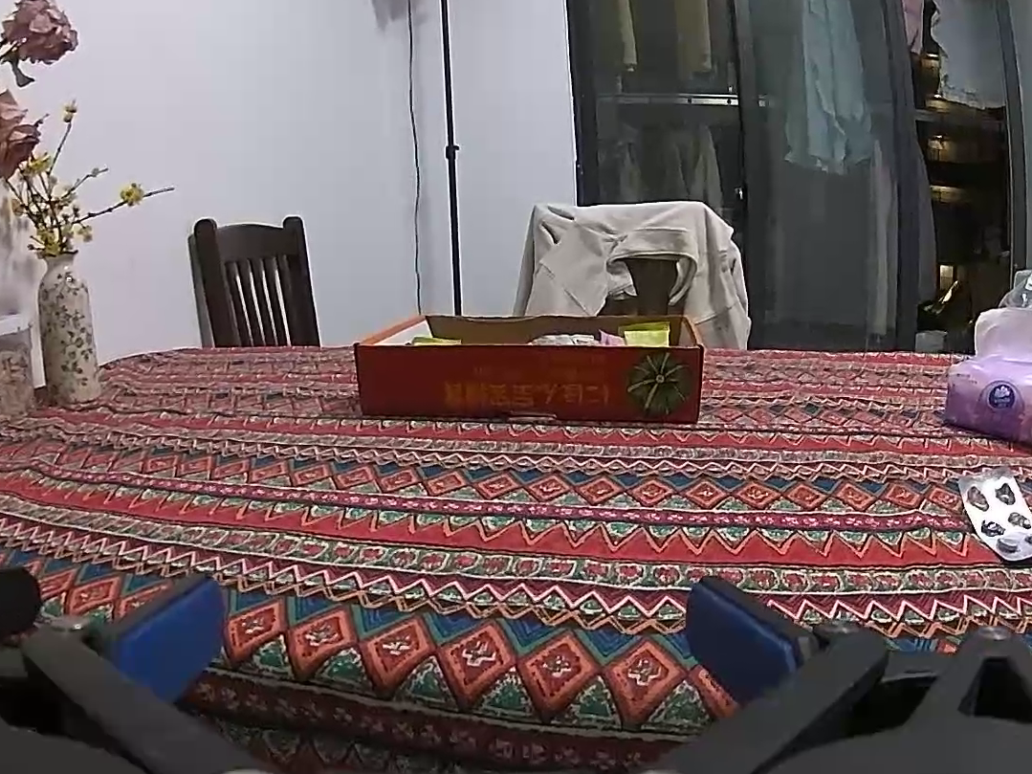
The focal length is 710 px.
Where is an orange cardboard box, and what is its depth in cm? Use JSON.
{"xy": [485, 376], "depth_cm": 65.0}
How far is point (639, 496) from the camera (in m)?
0.456
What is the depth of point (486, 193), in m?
2.187
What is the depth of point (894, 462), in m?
0.478
